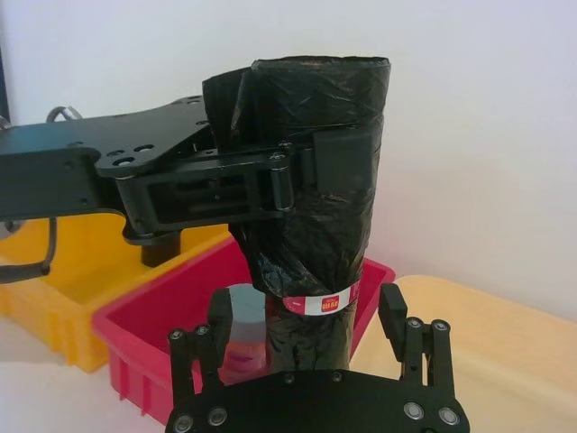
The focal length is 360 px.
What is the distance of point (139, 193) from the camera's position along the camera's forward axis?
0.098m

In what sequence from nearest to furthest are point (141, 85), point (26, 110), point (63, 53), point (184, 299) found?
point (184, 299) < point (141, 85) < point (63, 53) < point (26, 110)

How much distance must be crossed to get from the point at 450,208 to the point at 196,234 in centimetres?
32.7

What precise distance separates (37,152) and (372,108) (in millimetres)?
105

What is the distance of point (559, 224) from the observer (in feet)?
1.252

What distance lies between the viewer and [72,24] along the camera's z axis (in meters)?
0.607

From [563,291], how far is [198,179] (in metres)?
0.456

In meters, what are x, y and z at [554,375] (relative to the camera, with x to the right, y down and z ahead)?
(0.265, 0.159, 0.351)

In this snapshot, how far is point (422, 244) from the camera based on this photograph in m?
0.450

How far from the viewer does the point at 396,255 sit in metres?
0.467

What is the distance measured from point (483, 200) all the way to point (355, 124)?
364 mm

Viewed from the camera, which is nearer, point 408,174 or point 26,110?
point 408,174

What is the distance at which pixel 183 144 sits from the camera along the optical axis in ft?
0.361

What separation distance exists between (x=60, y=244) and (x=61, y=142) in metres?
0.349

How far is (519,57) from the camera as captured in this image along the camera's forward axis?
14.11 inches

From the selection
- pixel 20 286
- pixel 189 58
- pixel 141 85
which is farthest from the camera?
pixel 141 85

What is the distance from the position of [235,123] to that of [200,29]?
47.0 centimetres

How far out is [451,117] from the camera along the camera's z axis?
0.398 metres

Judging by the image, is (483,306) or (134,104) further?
(134,104)

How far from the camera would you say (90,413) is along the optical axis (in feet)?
0.865

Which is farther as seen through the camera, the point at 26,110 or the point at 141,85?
the point at 26,110

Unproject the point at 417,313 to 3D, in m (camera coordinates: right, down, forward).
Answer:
(0.140, 0.106, 0.386)

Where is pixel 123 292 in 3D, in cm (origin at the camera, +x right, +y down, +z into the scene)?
(-13.5, 6.3, 28.9)
